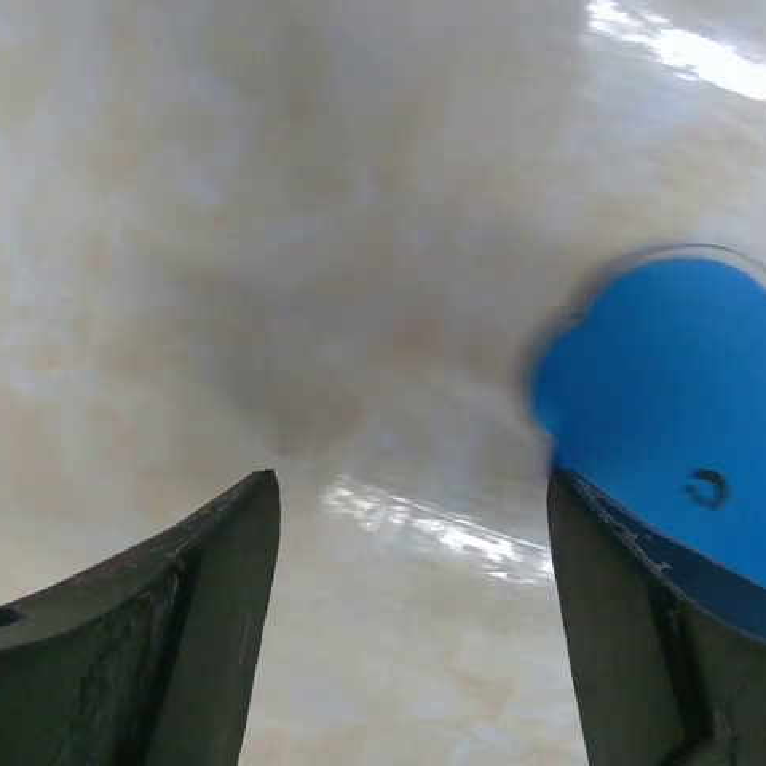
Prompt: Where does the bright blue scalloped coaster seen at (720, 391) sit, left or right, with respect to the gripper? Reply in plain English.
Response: Looks like right.

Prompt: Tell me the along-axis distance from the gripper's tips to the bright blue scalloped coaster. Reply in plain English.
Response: Looks like 0.009 m.

